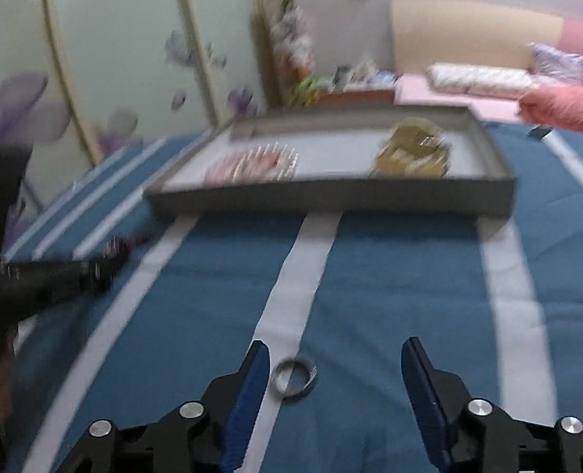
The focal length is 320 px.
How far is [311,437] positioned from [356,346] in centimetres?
5.2

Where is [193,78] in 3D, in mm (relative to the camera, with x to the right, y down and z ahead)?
(-514, -800, 1452)

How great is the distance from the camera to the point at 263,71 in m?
2.080

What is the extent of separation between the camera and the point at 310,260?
8.37 inches

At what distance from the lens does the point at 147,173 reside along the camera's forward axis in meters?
0.454

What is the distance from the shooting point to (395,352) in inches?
5.69

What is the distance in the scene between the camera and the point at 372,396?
12.9cm

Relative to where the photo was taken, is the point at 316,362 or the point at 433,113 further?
the point at 433,113

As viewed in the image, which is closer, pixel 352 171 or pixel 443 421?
pixel 443 421

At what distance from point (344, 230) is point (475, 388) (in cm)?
14.1

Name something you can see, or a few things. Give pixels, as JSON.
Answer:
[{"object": "metal ring", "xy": [293, 379]}]

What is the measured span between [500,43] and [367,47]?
894 mm

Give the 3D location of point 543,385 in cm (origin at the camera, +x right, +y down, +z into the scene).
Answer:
(11.5, 6.8, 10.4)

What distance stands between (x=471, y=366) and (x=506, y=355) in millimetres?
20

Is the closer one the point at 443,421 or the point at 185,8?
the point at 443,421

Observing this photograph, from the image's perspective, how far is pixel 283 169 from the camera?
32.7 cm

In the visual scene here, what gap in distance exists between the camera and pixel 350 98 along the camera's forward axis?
185.0 centimetres

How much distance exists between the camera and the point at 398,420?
0.383 feet
